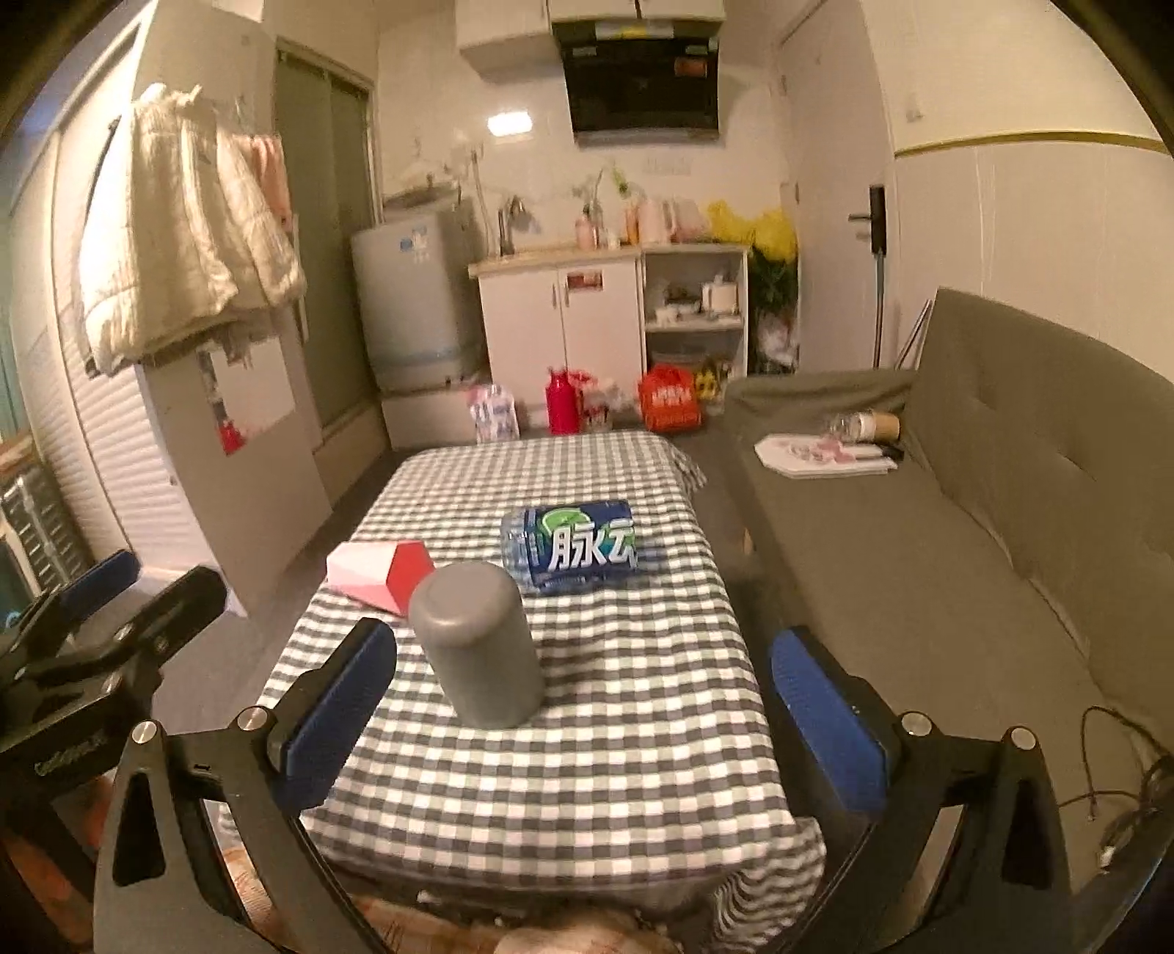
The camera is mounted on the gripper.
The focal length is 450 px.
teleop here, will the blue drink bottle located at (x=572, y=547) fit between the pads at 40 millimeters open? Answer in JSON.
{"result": false}
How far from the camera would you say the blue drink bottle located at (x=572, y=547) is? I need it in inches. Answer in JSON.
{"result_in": 14.4}
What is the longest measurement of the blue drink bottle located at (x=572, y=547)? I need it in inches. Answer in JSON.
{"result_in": 4.5}
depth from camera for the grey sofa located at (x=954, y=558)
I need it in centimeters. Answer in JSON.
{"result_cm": 62.3}
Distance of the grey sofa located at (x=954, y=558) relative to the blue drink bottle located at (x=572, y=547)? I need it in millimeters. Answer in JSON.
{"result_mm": 737}
